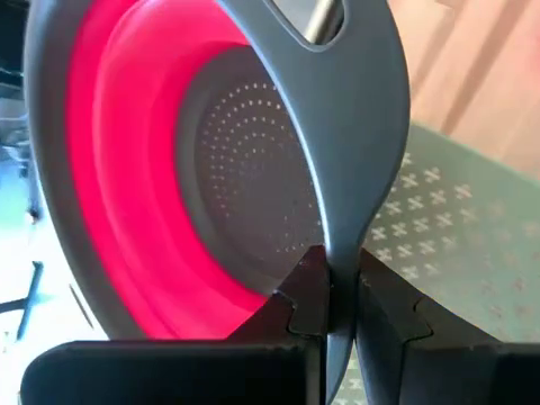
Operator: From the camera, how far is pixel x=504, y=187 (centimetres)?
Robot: About 15.2cm.
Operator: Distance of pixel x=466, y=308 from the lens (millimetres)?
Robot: About 158mm.
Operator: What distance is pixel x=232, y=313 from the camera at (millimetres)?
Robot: About 181mm.
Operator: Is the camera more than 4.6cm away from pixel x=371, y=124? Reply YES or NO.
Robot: YES.
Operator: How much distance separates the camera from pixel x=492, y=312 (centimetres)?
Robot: About 15.1cm.
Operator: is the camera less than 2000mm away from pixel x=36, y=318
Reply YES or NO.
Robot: NO.
